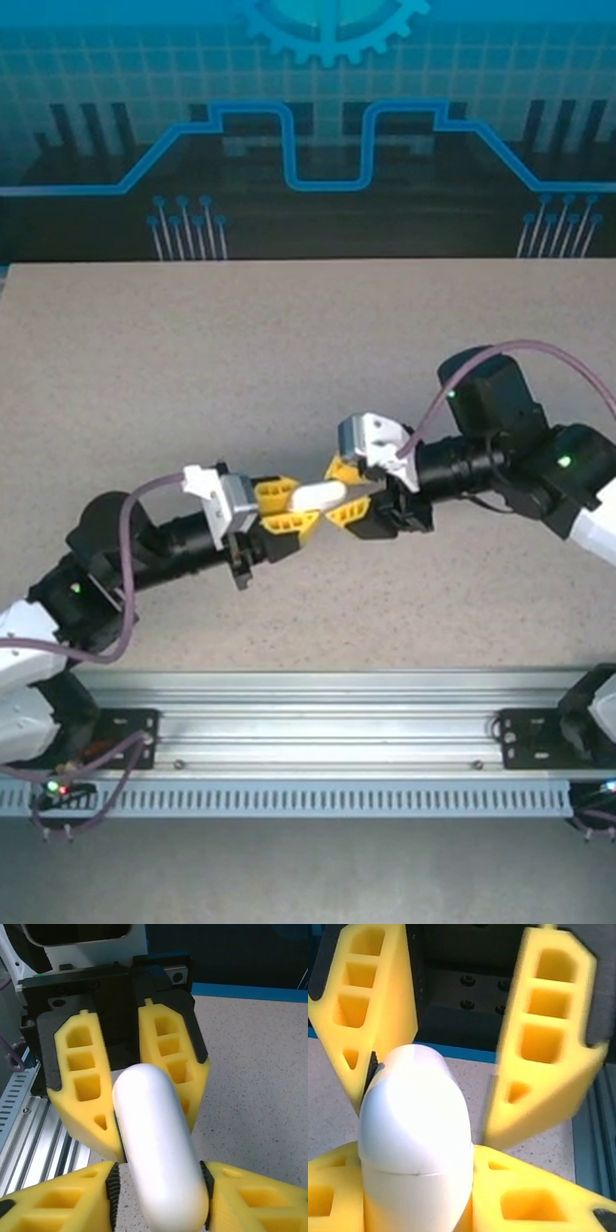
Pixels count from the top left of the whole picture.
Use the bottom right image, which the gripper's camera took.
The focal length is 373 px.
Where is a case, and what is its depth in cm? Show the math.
Position in the image: (414, 1117)
Opposite edges: (358, 1152), (472, 1152)
Size in pixels = 472 - 358 = 114 px
True size ~ 2.0 cm
Distance from the camera = focal length * true size / size in pixels = 373 * 2.0 / 114 = 6.5 cm
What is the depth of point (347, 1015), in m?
0.119
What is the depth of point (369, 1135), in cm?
6.4
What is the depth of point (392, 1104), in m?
0.064
